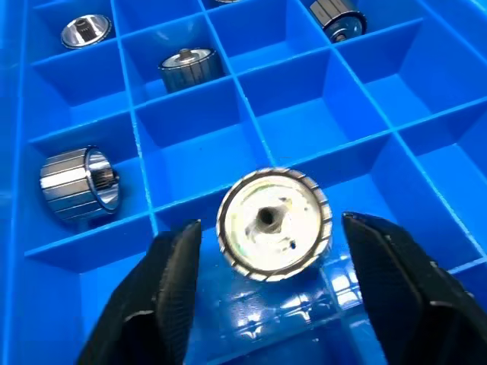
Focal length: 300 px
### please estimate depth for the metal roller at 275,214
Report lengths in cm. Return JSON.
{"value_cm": 10.6}

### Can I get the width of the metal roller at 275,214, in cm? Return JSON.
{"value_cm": 4.0}

